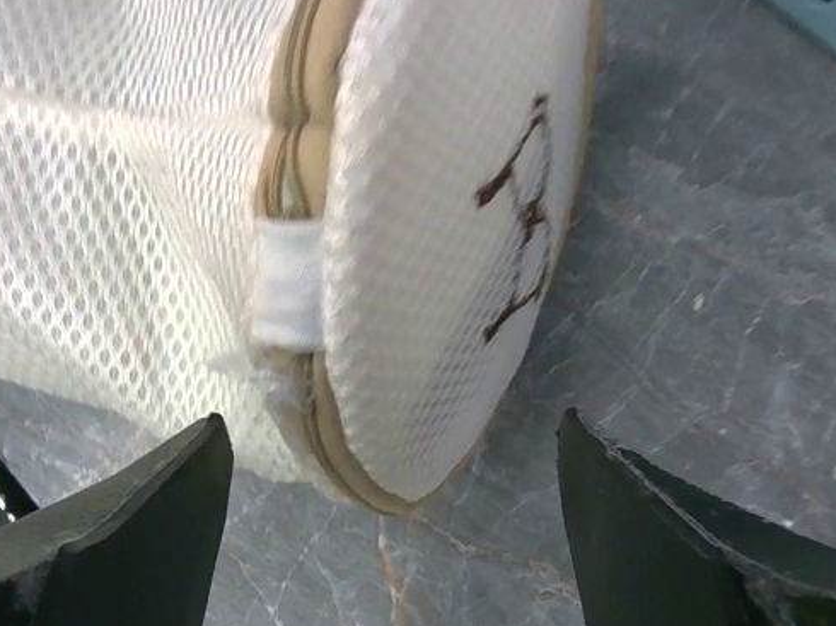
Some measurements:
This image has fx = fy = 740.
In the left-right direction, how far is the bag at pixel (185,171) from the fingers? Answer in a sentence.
Centering the tool tip on the bag at pixel (185,171) calls for a sideways translation of 1.8 inches left.
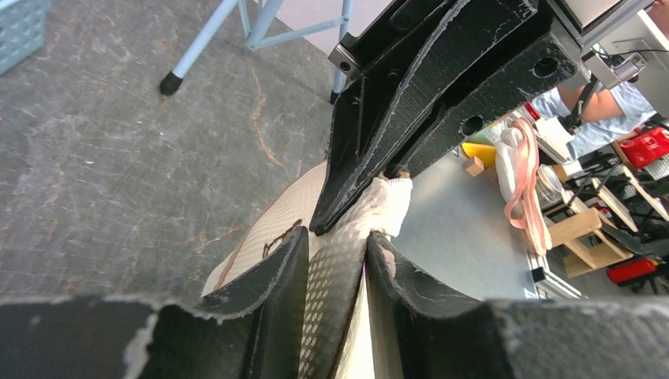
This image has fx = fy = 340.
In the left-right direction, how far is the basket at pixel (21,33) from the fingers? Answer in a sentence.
Centering the tool tip on the basket at pixel (21,33) calls for a sideways translation of 11.1 inches left.
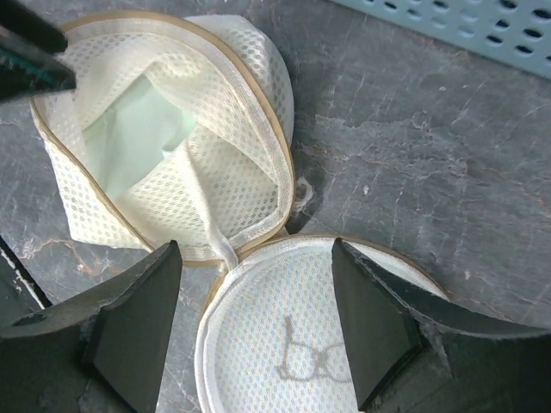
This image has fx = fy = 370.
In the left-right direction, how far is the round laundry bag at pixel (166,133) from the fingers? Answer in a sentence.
Centering the tool tip on the round laundry bag at pixel (166,133) calls for a sideways translation of 2.2 inches left.
